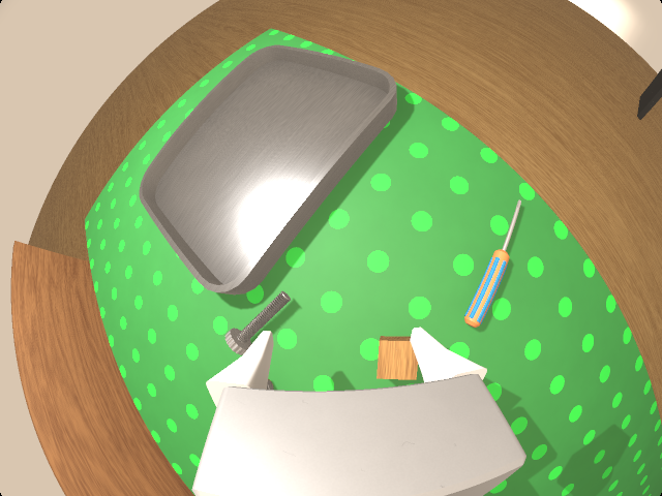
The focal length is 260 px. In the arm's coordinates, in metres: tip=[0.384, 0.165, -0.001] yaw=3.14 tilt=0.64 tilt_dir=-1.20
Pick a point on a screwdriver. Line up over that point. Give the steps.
Screwdriver: at (490, 281)
Where the gripper would land if it went straight down: (354, 331)
Offset right in the image ~ 0.124 m
Offset up in the image ~ 0.035 m
Image right, in the arm's axes = (cos(yaw), sin(yaw)) = (cos(3.14), sin(3.14)) = (-1.000, 0.002)
Image up, in the arm's axes = (-sin(yaw), cos(yaw)) = (-0.002, -1.000)
Move = offset right * image right + offset up * image up = 0.124 * (-1.000, 0.002) + 0.035 * (-0.002, -1.000) = (-0.124, -0.035) m
New position = tip + move = (0.384, 0.165) + (-0.124, -0.035) = (0.260, 0.130) m
Length of the move = sqrt((-0.124)**2 + (-0.035)**2) = 0.129 m
Lined up before the move (within 0.02 m)? 0.129 >= 0.02, so no
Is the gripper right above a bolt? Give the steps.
Bolt: at (242, 338)
Where the gripper would land if it went straight down: (354, 331)
Offset right in the image ~ -0.105 m
Offset up in the image ~ -0.009 m
Image right, in the arm's axes = (cos(yaw), sin(yaw)) = (cos(3.14), sin(3.14)) = (-1.000, 0.002)
Image up, in the arm's axes = (-sin(yaw), cos(yaw)) = (-0.002, -1.000)
Move = offset right * image right + offset up * image up = -0.105 * (-1.000, 0.002) + (-0.009) * (-0.002, -1.000) = (0.105, 0.009) m
New position = tip + move = (0.384, 0.165) + (0.105, 0.009) = (0.489, 0.174) m
Length of the move = sqrt(0.105**2 + 0.009**2) = 0.105 m
Lined up (within 0.02 m)? 0.105 >= 0.02, so no
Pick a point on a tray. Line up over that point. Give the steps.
Tray: at (262, 159)
Where the gripper would land if it went straight down: (354, 331)
Offset right in the image ~ -0.103 m
Offset up in the image ~ 0.194 m
Image right, in the arm's axes = (cos(yaw), sin(yaw)) = (cos(3.14), sin(3.14)) = (-1.000, 0.002)
Image up, in the arm's axes = (-sin(yaw), cos(yaw)) = (-0.002, -1.000)
Move = offset right * image right + offset up * image up = -0.103 * (-1.000, 0.002) + 0.194 * (-0.002, -1.000) = (0.103, -0.194) m
New position = tip + move = (0.384, 0.165) + (0.103, -0.194) = (0.487, -0.029) m
Length of the move = sqrt(0.103**2 + (-0.194)**2) = 0.220 m
Lined up before the move (within 0.02 m)? 0.220 >= 0.02, so no
